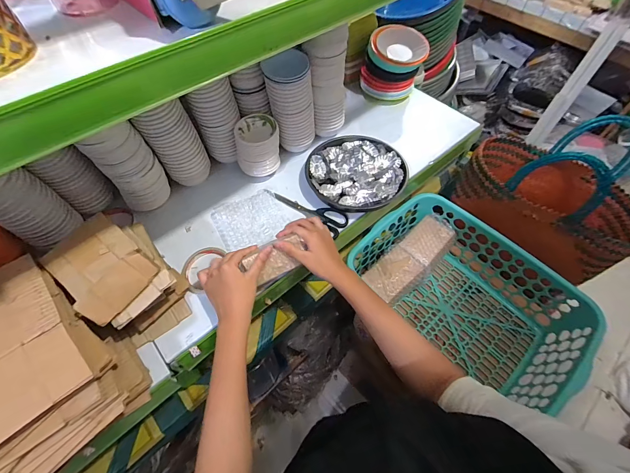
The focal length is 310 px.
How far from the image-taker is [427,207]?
764 mm

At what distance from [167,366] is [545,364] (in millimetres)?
717

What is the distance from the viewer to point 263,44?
34.6cm

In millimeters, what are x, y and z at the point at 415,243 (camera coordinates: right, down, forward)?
(242, 17, 732)

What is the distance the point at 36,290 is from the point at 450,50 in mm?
1340

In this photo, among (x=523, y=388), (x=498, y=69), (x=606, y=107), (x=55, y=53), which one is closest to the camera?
(x=55, y=53)

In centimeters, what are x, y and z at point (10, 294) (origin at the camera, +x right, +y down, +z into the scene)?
(-38.2, 7.2, 38.2)

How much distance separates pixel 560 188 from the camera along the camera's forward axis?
2.650 feet

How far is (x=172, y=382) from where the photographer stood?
1.578ft

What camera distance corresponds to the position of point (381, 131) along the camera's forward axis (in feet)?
2.605

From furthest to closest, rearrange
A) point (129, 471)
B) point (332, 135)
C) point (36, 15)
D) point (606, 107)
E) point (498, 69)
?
point (498, 69)
point (606, 107)
point (332, 135)
point (129, 471)
point (36, 15)

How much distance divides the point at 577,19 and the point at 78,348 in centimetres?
236.3

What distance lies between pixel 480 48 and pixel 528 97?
0.594 m

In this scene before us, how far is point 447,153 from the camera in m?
0.749

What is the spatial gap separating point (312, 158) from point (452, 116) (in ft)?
1.372

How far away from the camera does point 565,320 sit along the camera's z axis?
652 mm

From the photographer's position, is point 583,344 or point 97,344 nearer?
point 97,344

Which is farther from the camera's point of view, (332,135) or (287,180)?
(332,135)

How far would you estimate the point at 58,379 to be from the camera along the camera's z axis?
1.107 feet

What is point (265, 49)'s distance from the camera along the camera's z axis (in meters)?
0.350

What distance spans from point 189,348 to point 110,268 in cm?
17.9

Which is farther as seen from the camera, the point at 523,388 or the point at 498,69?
the point at 498,69

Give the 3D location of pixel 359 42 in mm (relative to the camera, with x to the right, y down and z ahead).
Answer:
(121, -534, 838)
